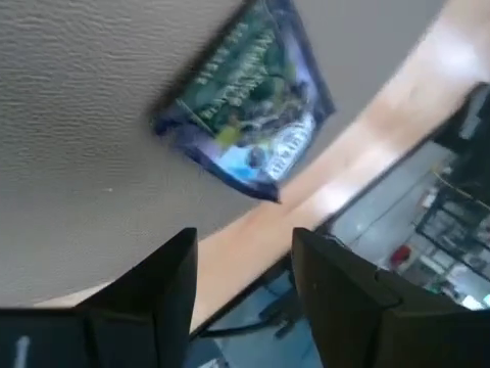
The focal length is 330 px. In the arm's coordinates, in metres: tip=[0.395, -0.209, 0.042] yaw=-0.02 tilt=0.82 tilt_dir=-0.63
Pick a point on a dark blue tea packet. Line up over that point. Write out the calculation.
Dark blue tea packet: at (250, 110)
Where the gripper would land: (174, 181)
Error right in the image: about 0.033 m
Error up in the image: about 0.022 m
Image right, in the arm's axes = (cos(yaw), sin(yaw)) = (cos(-0.02), sin(-0.02)) = (1.000, -0.020)
Image up, in the arm's axes = (-sin(yaw), cos(yaw)) = (0.020, 1.000)
Move = error right * image right + error up * image up = 0.033 * (1.000, -0.020) + 0.022 * (0.020, 1.000) = (0.033, 0.021) m
Goal = tip + move = (0.395, -0.209) + (0.033, 0.021) = (0.428, -0.188) m
Length of the move = sqrt(0.033^2 + 0.021^2) = 0.039 m
Lined up to begin with (within 0.02 m)? 0.039 >= 0.02, so no
